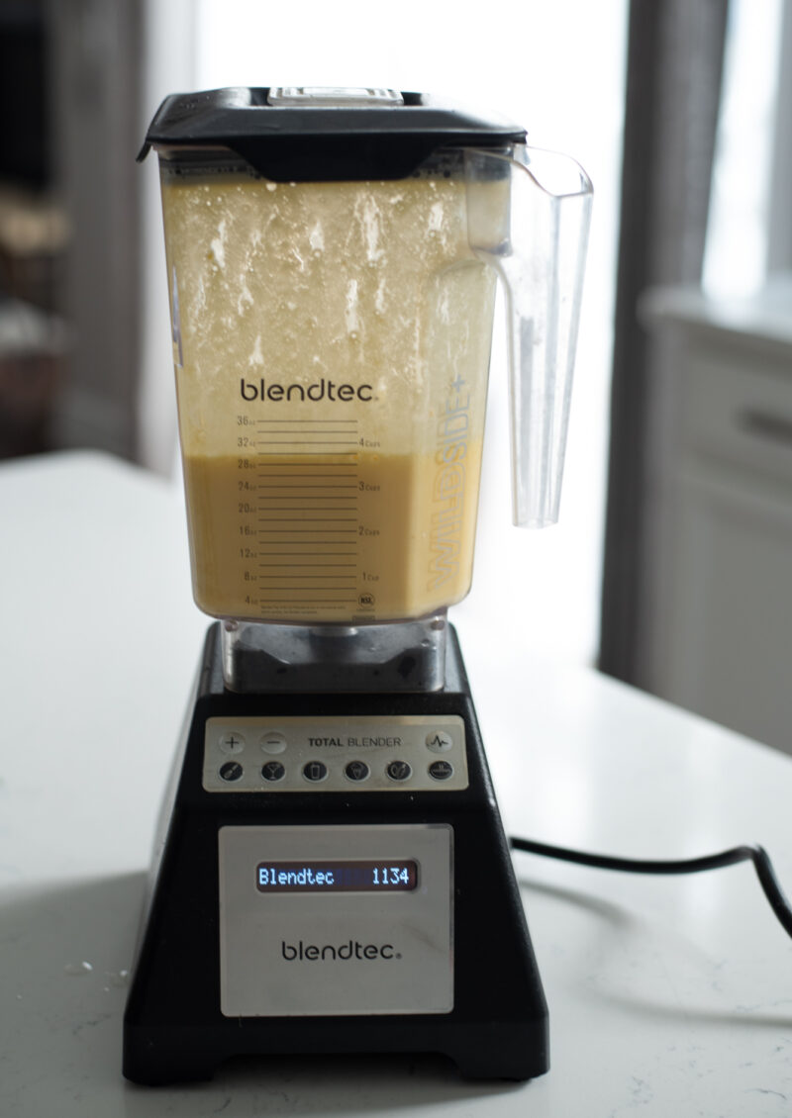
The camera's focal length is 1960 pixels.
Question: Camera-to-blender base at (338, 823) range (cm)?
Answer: Roughly 78.4 centimetres

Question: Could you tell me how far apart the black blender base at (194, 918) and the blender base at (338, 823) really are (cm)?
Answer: Roughly 7.0 centimetres

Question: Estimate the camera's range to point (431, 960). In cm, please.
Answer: Roughly 79.0 centimetres

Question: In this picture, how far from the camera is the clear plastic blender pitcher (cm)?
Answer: Roughly 78.8 centimetres

